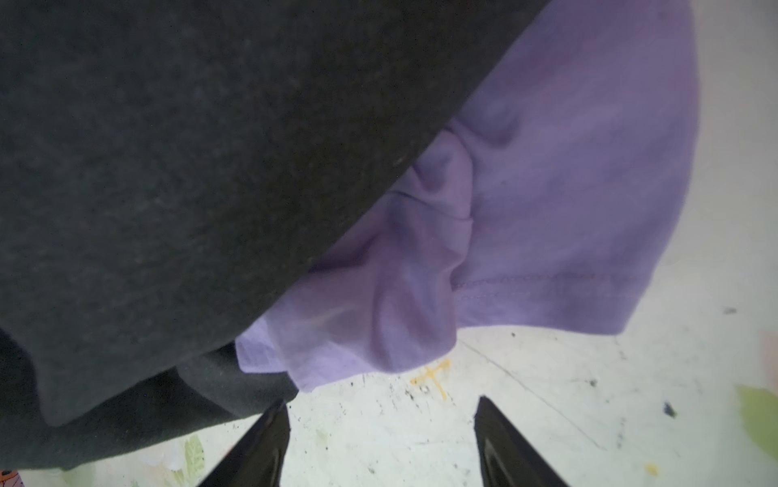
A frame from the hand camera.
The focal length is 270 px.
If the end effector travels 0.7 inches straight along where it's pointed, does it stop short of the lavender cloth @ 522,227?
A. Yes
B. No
A
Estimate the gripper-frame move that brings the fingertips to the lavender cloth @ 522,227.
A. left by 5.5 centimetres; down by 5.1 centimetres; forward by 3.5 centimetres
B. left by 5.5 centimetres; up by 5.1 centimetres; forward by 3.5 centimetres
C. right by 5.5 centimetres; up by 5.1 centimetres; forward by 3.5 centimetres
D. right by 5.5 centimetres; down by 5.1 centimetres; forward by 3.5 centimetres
C
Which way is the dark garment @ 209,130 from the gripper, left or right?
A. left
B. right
A
